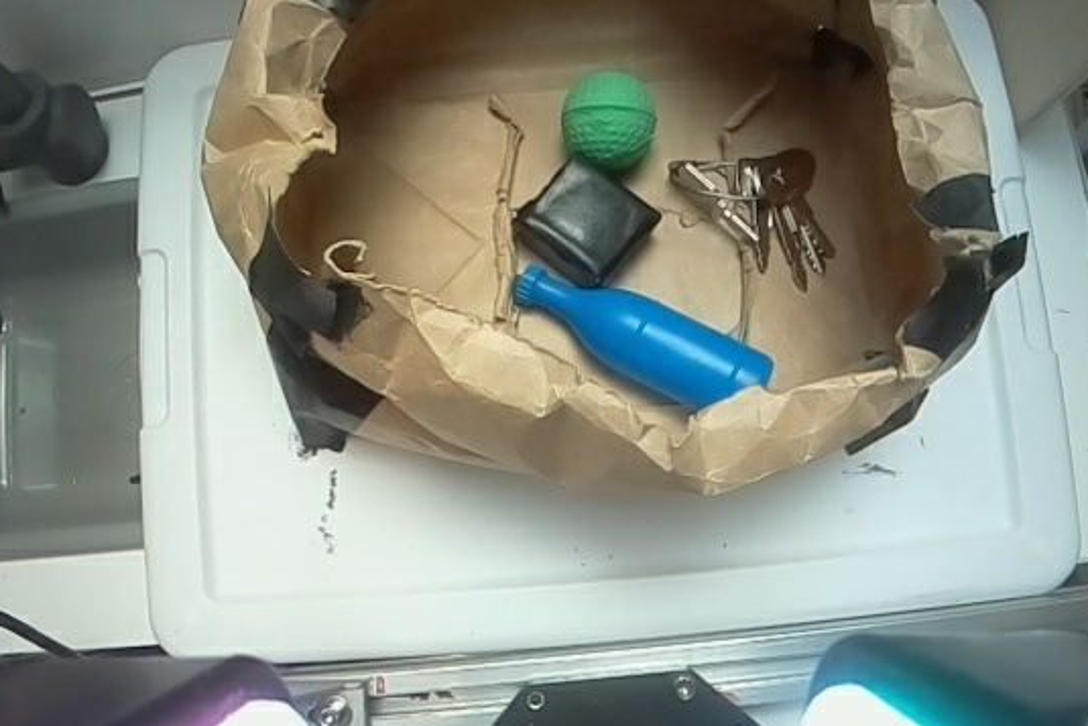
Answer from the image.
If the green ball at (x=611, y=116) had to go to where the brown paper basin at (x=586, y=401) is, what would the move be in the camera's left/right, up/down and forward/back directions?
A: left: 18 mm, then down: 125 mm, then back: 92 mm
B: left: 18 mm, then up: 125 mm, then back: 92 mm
A
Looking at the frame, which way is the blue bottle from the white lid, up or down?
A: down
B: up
B
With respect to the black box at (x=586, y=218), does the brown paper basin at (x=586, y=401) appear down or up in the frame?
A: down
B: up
A
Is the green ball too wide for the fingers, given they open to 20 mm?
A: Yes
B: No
A
